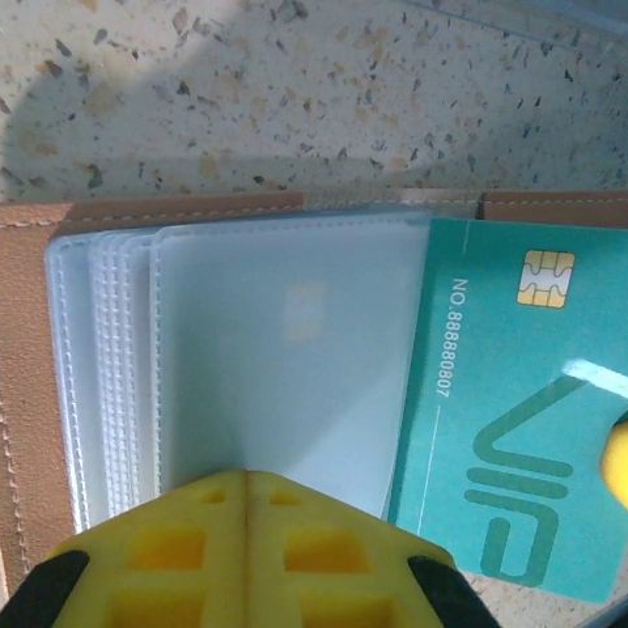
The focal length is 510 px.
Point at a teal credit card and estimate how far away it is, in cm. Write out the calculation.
Position in the image: (501, 394)
Endpoints: (408, 385), (619, 416)
Size in pixels = √((619 − 408)² + (416 − 385)²) = 213 px
Actual size ≈ 4.0 cm
Depth = focal length × actual size / size in pixels = 510 × 4.0 / 213 = 9.6 cm
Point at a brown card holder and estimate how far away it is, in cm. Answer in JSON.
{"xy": [5, 394], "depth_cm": 7.7}
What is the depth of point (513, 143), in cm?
12.2
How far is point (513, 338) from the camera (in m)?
0.099
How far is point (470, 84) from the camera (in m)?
0.110
